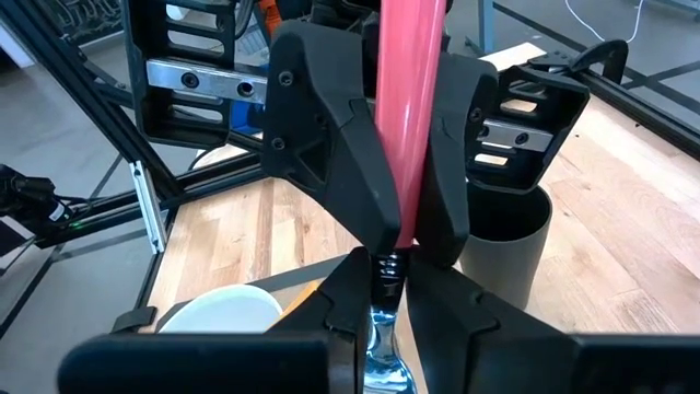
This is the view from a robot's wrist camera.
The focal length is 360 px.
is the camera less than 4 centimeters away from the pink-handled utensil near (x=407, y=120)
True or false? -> false
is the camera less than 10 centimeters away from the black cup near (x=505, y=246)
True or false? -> false
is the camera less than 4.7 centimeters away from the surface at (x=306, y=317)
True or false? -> false
